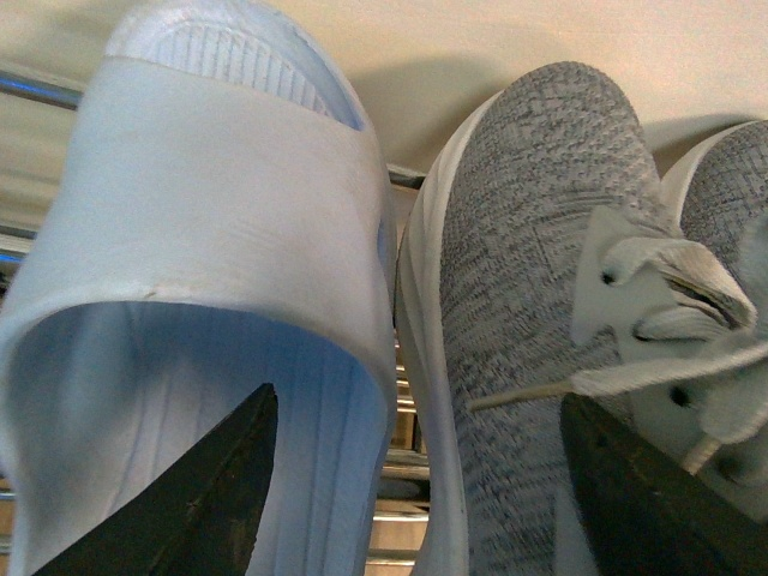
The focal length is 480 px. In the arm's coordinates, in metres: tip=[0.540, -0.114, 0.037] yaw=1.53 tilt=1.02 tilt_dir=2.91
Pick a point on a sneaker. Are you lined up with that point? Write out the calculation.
Sneaker: pixel (529, 299)
Spot straight below the gripper: (375, 428)
Error right in the image ≈ 0.029 m
Error up in the image ≈ 0.027 m
Image right, in the arm's axes = (cos(yaw), sin(yaw)) = (cos(1.53), sin(1.53)) = (0.041, 0.999)
Image up, in the arm's axes = (-sin(yaw), cos(yaw)) = (-0.999, 0.041)
Move = error right × image right + error up × image up = 0.029 × (0.041, 0.999) + 0.027 × (-0.999, 0.041) = (-0.026, 0.030) m
Target = tip + move = (0.540, -0.114) + (-0.026, 0.030) = (0.514, -0.084) m
Length of the move = √((-0.026)² + 0.030²) = 0.040 m
Lined up (within 0.02 m)? 0.040 ≥ 0.02, so no
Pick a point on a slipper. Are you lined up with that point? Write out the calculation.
Slipper: pixel (205, 240)
Spot straight below the gripper: (375, 428)
Error right in the image ≈ -0.047 m
Error up in the image ≈ 0.024 m
Image right, in the arm's axes = (cos(yaw), sin(yaw)) = (cos(1.53), sin(1.53)) = (0.041, 0.999)
Image up, in the arm's axes = (-sin(yaw), cos(yaw)) = (-0.999, 0.041)
Move = error right × image right + error up × image up = -0.047 × (0.041, 0.999) + 0.024 × (-0.999, 0.041) = (-0.026, -0.046) m
Target = tip + move = (0.540, -0.114) + (-0.026, -0.046) = (0.514, -0.160) m
Length of the move = √((-0.026)² + (-0.046)²) = 0.053 m
Lined up (within 0.02 m)? 0.053 ≥ 0.02, so no
